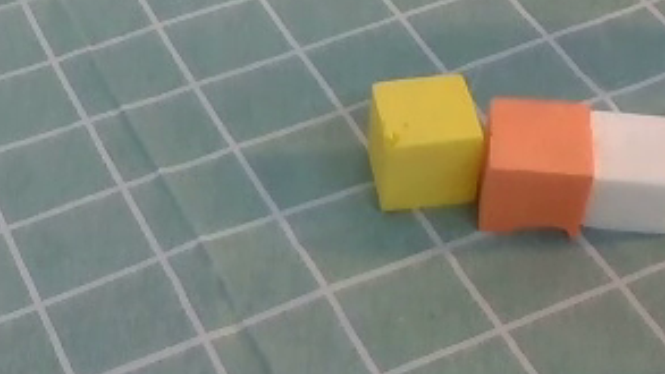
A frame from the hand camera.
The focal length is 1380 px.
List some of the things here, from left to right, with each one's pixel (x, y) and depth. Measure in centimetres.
1. yellow cube: [427, 141], 49.5 cm
2. orange cube: [539, 173], 48.4 cm

